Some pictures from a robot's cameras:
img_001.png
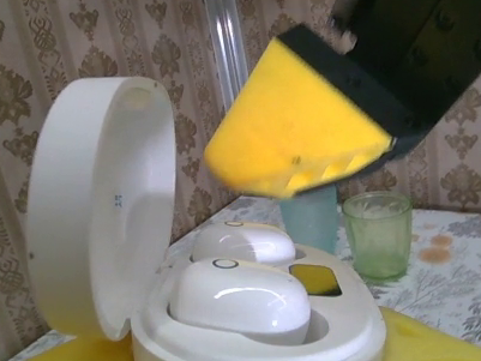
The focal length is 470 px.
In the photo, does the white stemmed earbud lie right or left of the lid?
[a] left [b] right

[b] right

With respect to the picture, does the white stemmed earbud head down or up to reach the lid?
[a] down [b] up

[b] up

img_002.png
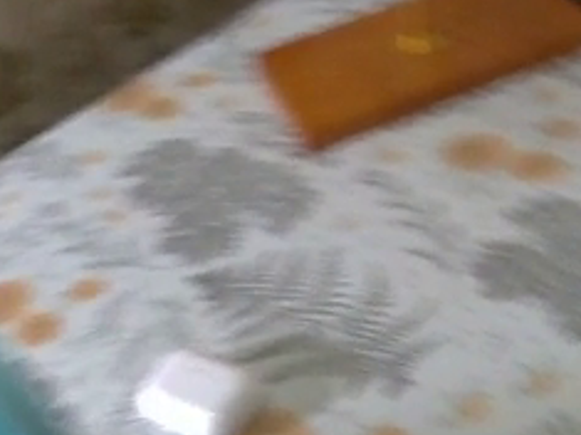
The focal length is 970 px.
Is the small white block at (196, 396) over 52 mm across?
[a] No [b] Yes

[a] No

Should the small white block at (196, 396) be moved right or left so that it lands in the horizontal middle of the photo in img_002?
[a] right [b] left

[a] right

